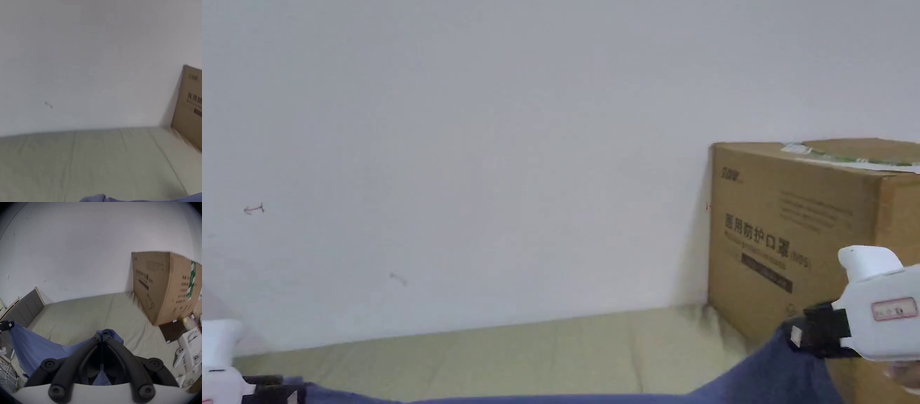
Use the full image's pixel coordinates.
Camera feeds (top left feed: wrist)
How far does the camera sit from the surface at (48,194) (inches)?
Around 17.3 inches
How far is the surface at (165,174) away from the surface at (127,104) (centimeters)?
Around 52.5 centimeters
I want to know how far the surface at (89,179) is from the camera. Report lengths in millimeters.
Around 532 millimeters
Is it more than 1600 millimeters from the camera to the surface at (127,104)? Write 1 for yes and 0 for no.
0
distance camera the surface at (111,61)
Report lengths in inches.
Around 35.2 inches
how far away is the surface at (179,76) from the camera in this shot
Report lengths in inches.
Around 41.8 inches
